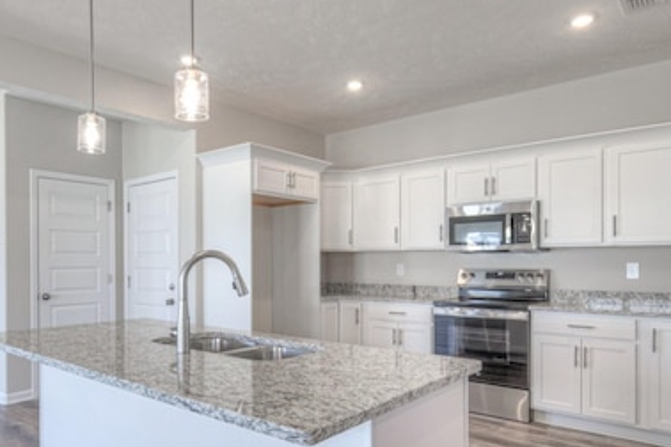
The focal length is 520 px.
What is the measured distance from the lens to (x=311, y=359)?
6.03ft

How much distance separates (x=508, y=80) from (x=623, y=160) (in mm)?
1045

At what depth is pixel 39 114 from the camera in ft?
14.6

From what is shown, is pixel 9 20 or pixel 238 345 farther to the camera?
pixel 9 20

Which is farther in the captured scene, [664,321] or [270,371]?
[664,321]

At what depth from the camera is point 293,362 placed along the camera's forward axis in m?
1.76

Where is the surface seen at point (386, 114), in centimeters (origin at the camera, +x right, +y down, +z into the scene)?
(46, -105, 525)

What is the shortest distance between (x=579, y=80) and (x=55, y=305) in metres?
4.86

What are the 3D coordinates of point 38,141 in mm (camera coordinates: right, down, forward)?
(-2684, -740, 4429)

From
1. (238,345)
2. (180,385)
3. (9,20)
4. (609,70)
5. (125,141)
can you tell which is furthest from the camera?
(125,141)

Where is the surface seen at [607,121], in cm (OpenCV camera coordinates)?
(206, -76, 433)

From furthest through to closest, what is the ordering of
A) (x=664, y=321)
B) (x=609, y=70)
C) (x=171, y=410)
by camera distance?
1. (x=609, y=70)
2. (x=664, y=321)
3. (x=171, y=410)

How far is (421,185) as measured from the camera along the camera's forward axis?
15.8ft

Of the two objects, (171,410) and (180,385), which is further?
(171,410)

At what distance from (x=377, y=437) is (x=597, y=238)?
3.31m

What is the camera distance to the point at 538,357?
157 inches

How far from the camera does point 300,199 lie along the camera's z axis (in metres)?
4.66

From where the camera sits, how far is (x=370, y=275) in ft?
17.9

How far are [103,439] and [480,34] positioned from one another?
3.18m

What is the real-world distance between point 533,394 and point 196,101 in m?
3.33

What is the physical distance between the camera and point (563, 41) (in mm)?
3668

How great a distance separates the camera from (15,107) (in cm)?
427

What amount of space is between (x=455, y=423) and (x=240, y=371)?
744 millimetres
